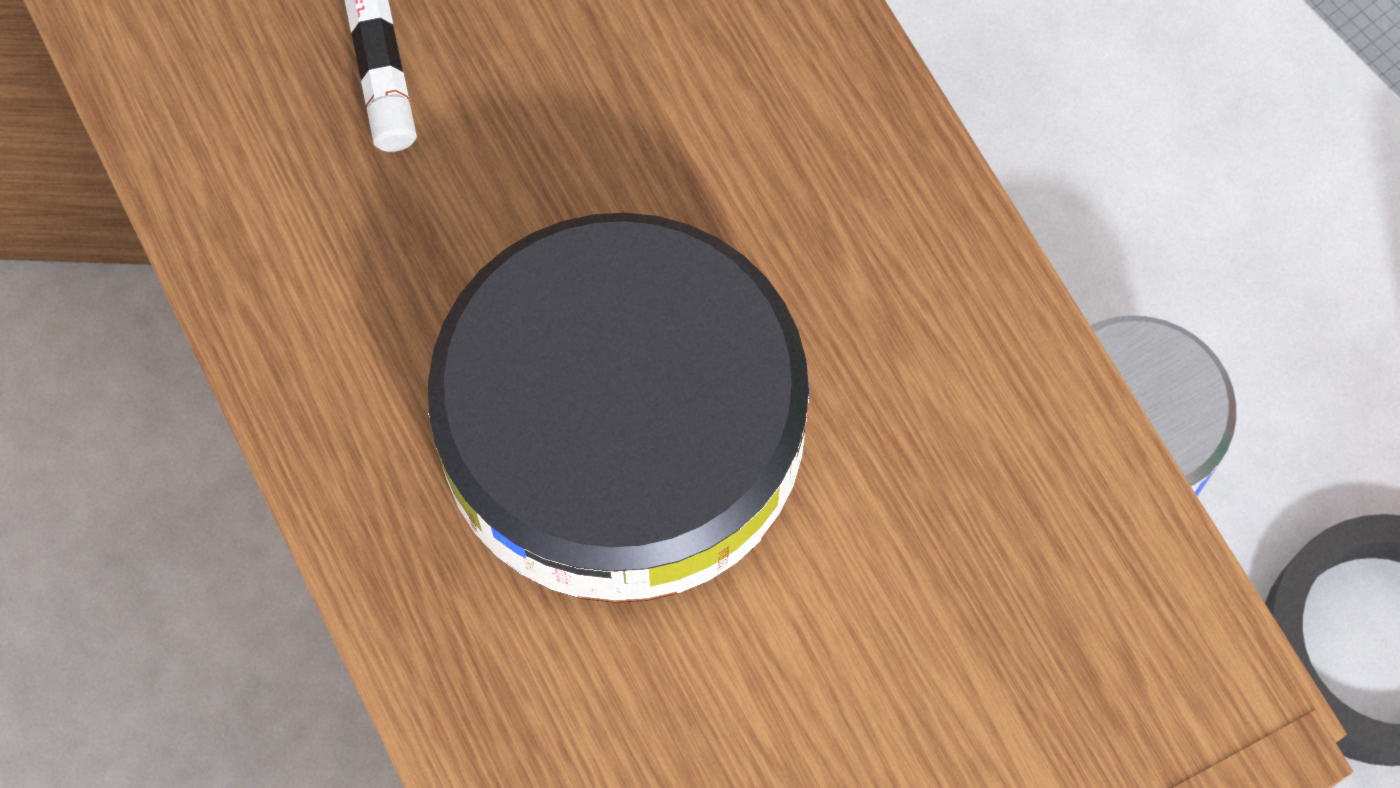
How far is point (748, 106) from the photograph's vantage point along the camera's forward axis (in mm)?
575

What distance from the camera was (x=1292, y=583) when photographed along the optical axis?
946mm

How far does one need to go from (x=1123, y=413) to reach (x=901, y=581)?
0.222 ft

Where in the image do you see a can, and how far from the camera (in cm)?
[619, 406], 51.0 cm

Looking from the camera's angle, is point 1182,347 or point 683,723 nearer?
point 683,723

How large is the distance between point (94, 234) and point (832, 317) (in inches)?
20.63

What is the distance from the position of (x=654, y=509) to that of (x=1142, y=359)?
427mm

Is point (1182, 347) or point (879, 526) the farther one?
point (1182, 347)

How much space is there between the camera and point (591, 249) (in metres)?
0.523

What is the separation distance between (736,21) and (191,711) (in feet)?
1.589

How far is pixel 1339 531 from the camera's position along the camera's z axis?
95.4 centimetres

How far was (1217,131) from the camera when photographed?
3.423ft

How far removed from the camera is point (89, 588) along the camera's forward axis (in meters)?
0.970

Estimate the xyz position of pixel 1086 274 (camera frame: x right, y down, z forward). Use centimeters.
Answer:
(17.0, -5.3, 101.9)

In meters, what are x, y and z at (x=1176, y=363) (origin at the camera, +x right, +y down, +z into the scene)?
(0.183, -0.012, 0.887)

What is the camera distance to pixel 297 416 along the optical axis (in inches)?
21.52

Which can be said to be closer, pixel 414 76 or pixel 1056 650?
pixel 1056 650

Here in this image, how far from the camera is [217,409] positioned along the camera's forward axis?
998mm
